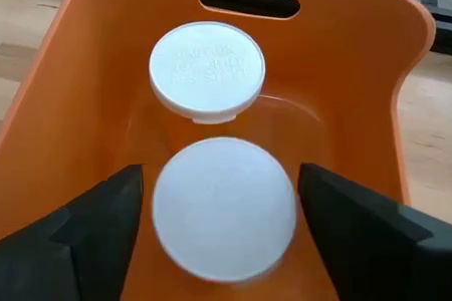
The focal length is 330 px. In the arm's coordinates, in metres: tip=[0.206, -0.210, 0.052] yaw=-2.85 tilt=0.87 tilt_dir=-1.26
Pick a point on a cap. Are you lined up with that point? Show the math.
Cap: at (206, 58)
Spot straight below the gripper: (227, 176)
Error right in the picture ~ -0.007 m
Error up in the picture ~ 0.058 m
Picture right, in the arm's axes = (cos(yaw), sin(yaw)) = (cos(-2.85), sin(-2.85)) = (-0.958, -0.287)
Picture up, in the arm's axes = (-sin(yaw), cos(yaw)) = (0.287, -0.958)
Move = error right * picture right + error up * picture up = -0.007 * (-0.958, -0.287) + 0.058 * (0.287, -0.958) = (0.023, -0.054) m
Goal = tip + move = (0.206, -0.210) + (0.023, -0.054) = (0.229, -0.264) m
Distance to move = sqrt(0.023**2 + (-0.054)**2) = 0.059 m
Lined up (within 0.02 m)? 0.059 >= 0.02, so no
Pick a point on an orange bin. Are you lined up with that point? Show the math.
Orange bin: at (345, 49)
Spot straight below the gripper: (227, 176)
Error right in the picture ~ 0.064 m
Error up in the picture ~ 0.076 m
Picture right, in the arm's axes = (cos(yaw), sin(yaw)) = (cos(-2.85), sin(-2.85)) = (-0.958, -0.287)
Picture up, in the arm's axes = (-sin(yaw), cos(yaw)) = (0.287, -0.958)
Move = error right * picture right + error up * picture up = 0.064 * (-0.958, -0.287) + 0.076 * (0.287, -0.958) = (-0.040, -0.091) m
Goal = tip + move = (0.206, -0.210) + (-0.040, -0.091) = (0.166, -0.301) m
Distance to move = sqrt((-0.040)**2 + (-0.091)**2) = 0.099 m
Lined up (within 0.02 m)? 0.099 >= 0.02, so no
